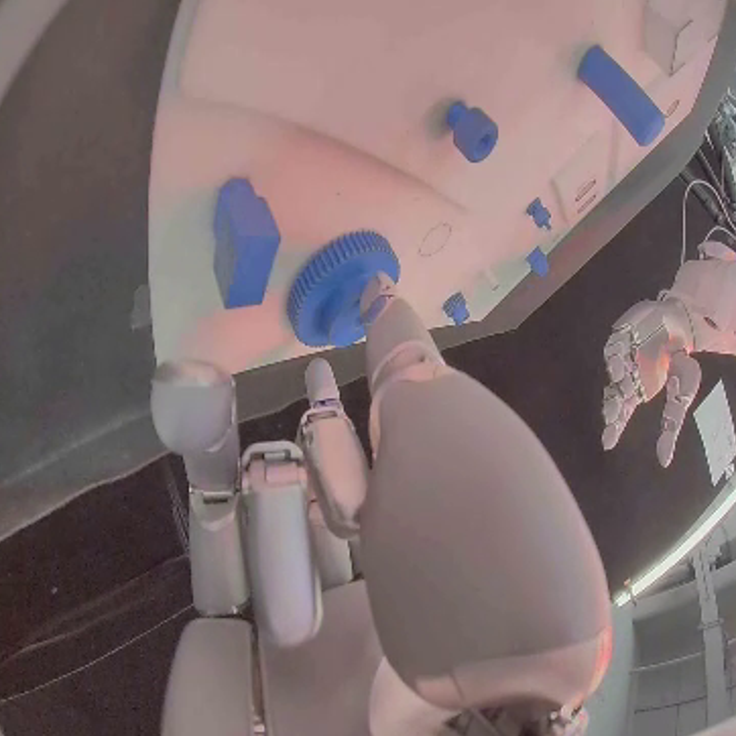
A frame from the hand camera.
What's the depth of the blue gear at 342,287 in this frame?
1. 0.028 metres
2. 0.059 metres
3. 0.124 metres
3.
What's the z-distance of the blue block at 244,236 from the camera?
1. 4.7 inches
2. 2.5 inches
2.
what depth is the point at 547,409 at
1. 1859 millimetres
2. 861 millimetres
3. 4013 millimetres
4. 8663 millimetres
2.
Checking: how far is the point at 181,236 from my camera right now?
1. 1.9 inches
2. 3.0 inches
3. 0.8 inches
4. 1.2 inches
2.
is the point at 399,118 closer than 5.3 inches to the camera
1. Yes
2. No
1.
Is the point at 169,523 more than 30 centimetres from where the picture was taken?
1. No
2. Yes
2.
